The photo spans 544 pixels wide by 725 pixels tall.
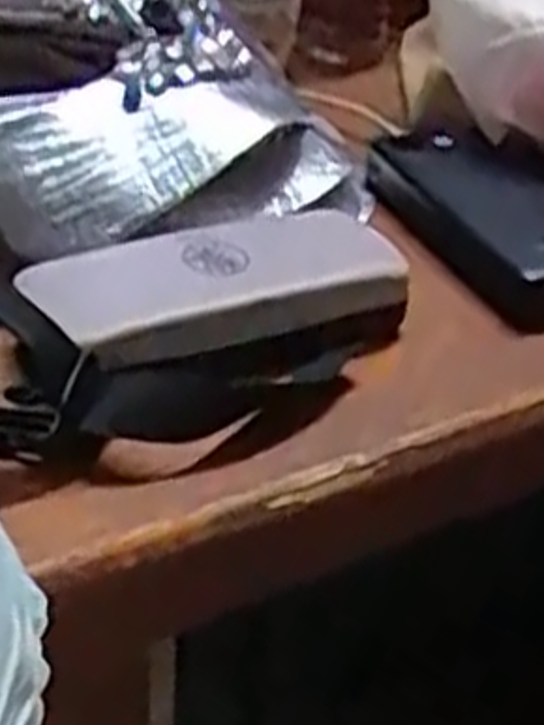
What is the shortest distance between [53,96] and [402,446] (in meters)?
0.20

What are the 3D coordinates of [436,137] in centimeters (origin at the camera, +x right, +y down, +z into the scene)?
(8.1, -10.9, 66.4)

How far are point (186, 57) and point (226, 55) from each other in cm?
2.6

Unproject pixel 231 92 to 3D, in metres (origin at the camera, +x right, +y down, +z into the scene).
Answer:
(-0.016, -0.112, 0.580)

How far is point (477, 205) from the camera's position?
0.63m

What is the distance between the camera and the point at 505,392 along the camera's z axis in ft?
1.75

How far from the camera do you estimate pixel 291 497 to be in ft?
1.58

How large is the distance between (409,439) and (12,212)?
0.18 m

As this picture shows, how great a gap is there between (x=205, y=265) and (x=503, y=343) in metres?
0.13

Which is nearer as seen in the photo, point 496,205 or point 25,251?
point 25,251

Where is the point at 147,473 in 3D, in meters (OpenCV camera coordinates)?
(-0.044, 0.039, 0.469)

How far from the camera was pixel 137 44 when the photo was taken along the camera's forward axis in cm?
57.0

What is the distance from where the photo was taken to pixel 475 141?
680 millimetres

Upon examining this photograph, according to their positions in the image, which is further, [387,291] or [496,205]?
[496,205]

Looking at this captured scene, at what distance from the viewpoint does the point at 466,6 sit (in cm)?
64.1

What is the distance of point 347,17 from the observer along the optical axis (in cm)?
81.6

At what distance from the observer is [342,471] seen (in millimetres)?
486

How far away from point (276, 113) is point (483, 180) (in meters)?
0.12

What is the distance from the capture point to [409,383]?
0.54 metres

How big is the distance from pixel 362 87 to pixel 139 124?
0.925 feet
